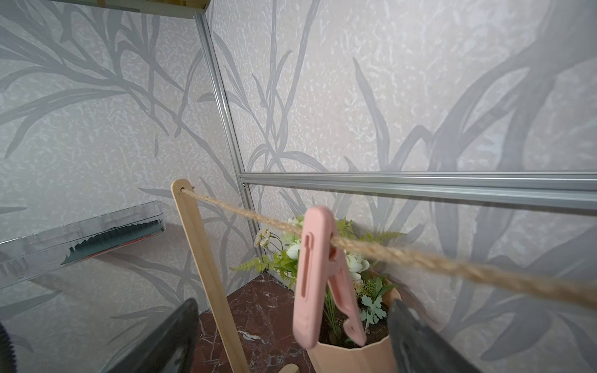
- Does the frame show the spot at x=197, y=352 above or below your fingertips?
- below
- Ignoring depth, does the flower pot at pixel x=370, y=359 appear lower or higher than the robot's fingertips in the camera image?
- lower
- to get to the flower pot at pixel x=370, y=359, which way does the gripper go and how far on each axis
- right: 11.8 cm; down: 27.1 cm; forward: 11.4 cm
